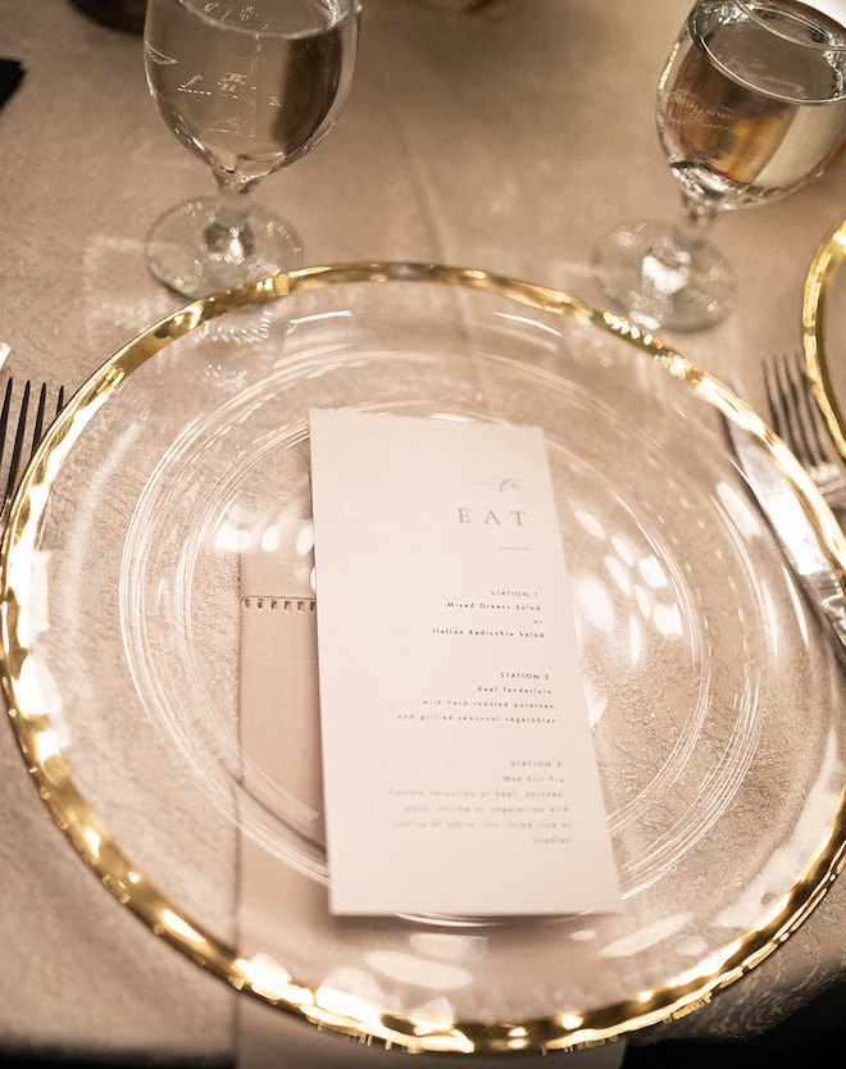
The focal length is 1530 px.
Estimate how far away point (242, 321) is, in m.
0.622
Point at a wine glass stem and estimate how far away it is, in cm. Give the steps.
Pixel: (230, 223)
Endpoints: (230, 177), (230, 263)
Size in pixels = 263 - 177 = 86 px
Actual size ≈ 3.8 cm
Depth = focal length × actual size / size in pixels = 1530 × 3.8 / 86 = 67.6 cm
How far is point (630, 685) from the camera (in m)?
0.572
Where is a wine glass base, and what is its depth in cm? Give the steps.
Pixel: (209, 264)
Endpoints: (148, 251), (301, 249)
Size in pixels = √((301 - 148)² + (251 - 249)²) = 153 px
Actual size ≈ 6.9 cm
Depth = focal length × actual size / size in pixels = 1530 × 6.9 / 153 = 69.0 cm
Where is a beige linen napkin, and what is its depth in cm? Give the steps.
Pixel: (301, 806)
Endpoints: (244, 556), (363, 1068)
Size in pixels = √((363 - 244)² + (1068 - 556)²) = 526 px
Actual size ≈ 18.0 cm
Depth = focal length × actual size / size in pixels = 1530 × 18.0 / 526 = 52.4 cm
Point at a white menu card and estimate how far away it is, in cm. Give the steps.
Pixel: (449, 676)
Endpoints: (410, 418), (487, 914)
Size in pixels = √((487 - 410)² + (914 - 418)²) = 502 px
Actual size ≈ 18.2 cm
Depth = focal length × actual size / size in pixels = 1530 × 18.2 / 502 = 55.5 cm
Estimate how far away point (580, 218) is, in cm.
77.2
